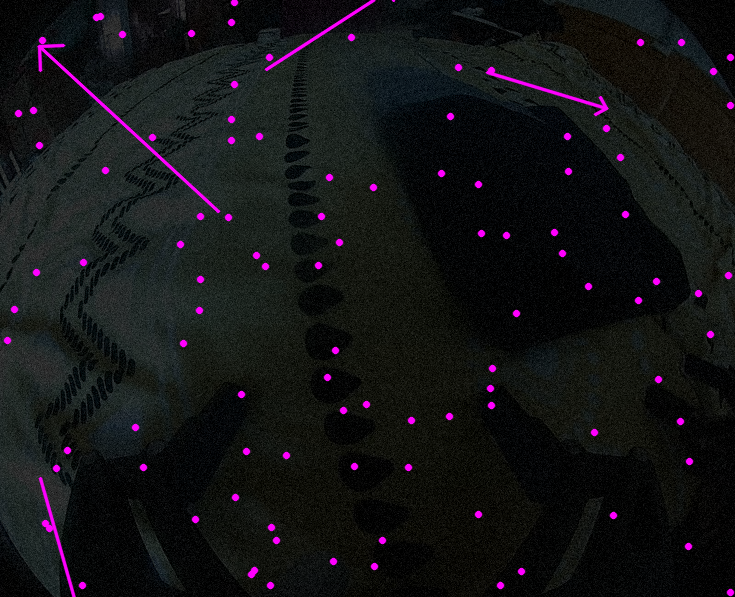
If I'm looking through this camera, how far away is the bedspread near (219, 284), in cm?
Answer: 12.3
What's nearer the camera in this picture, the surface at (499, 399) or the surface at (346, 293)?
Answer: surface at (499, 399)
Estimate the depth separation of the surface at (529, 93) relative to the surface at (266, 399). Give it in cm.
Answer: 30.9
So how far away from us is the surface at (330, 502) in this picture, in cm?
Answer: 8.3
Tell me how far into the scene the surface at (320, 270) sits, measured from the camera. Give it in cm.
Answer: 13.4
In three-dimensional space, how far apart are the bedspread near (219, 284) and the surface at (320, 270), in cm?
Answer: 5.1
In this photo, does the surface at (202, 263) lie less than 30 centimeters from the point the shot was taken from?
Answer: Yes.
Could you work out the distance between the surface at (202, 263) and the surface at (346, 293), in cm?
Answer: 7.8
